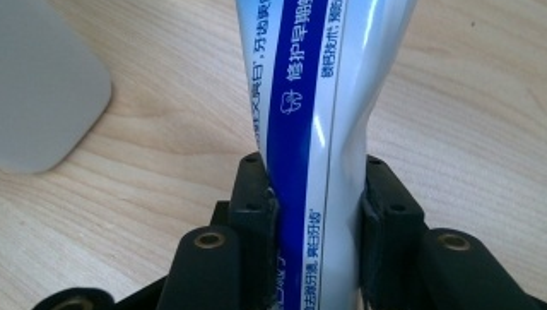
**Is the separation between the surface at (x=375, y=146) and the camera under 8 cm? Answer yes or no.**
no

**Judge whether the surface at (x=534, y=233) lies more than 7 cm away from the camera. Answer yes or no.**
yes

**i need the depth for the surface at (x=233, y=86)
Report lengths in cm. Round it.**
20 cm or so.

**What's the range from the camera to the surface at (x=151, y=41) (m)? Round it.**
The camera is 0.21 m from the surface at (x=151, y=41).

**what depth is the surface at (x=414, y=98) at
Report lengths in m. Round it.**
It's 0.19 m away.

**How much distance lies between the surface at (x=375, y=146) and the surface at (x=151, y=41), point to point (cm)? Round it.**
Best guess: 14 cm.

